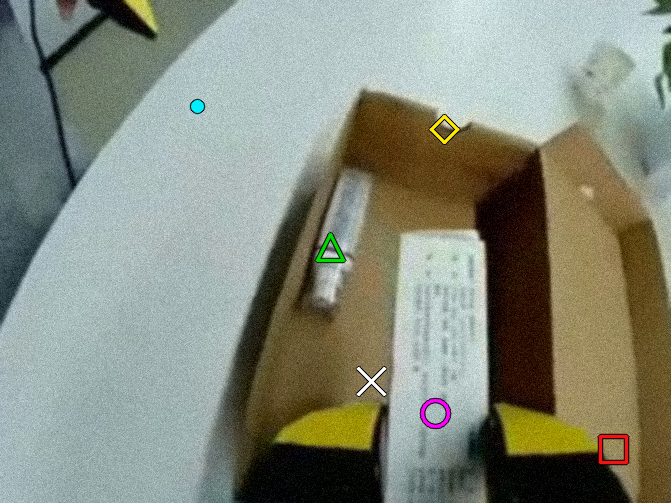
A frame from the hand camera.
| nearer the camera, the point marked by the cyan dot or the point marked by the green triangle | The point marked by the green triangle |
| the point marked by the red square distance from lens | 9.6 in |
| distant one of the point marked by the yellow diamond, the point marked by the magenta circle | The point marked by the yellow diamond |
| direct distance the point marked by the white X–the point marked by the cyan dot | 11.9 in |
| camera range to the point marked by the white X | 11.5 in |
